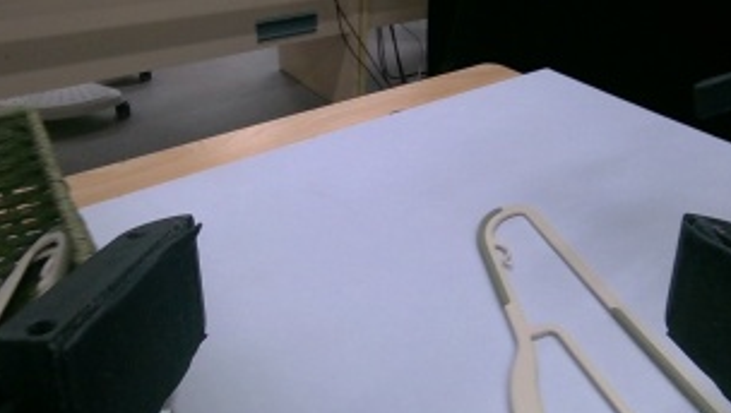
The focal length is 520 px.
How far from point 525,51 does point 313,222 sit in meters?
1.237

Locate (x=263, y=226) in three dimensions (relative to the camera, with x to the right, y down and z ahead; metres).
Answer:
(-0.084, 0.017, 0.433)

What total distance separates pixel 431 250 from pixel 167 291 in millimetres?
344

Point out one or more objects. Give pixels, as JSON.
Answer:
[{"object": "hanger", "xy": [525, 382]}]

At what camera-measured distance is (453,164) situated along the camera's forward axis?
521 mm

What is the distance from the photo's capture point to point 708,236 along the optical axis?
0.272 ft

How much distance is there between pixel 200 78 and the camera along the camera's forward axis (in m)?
2.179

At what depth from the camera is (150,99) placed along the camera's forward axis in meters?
1.997

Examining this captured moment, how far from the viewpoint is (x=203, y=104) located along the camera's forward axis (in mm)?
1971

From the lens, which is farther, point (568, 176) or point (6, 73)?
point (6, 73)

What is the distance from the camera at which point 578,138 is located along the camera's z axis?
0.574 m

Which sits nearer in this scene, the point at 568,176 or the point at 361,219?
the point at 361,219

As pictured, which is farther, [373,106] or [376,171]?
[373,106]

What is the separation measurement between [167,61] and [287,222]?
1.206 meters

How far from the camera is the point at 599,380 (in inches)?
12.40

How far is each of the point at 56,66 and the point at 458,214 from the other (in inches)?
49.84

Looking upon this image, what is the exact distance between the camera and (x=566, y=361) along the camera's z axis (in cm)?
32.8

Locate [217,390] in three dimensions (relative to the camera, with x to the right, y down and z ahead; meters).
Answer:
(-0.086, 0.107, 0.306)
